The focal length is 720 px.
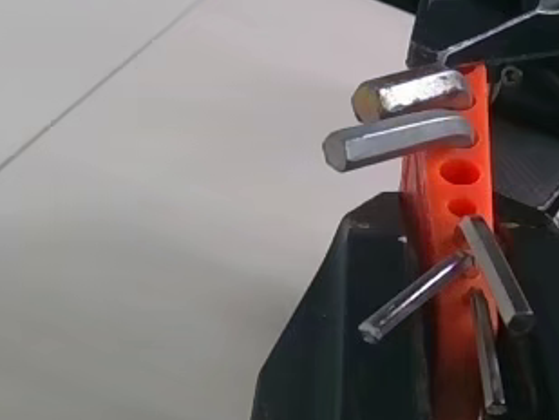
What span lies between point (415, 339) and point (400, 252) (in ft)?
0.042

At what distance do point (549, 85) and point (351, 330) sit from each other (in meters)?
0.115

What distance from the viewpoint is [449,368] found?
0.243 feet

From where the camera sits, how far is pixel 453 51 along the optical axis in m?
0.091

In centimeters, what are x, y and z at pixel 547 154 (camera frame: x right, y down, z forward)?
(6.2, -1.3, 16.0)

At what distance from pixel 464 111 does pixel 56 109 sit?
34.5 centimetres

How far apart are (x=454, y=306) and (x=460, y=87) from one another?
0.087 ft

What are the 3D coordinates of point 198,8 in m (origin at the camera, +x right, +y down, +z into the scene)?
(-0.063, -0.159, 0.564)

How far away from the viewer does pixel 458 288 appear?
0.242ft

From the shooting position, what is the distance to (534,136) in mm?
163

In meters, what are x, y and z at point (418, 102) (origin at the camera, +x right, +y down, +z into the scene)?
(0.016, -0.012, 0.082)

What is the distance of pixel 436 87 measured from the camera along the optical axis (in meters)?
0.082

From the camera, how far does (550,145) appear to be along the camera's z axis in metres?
0.161

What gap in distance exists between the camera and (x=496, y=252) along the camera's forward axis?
71 millimetres

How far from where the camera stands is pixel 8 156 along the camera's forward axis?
1.170ft

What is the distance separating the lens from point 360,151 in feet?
0.249
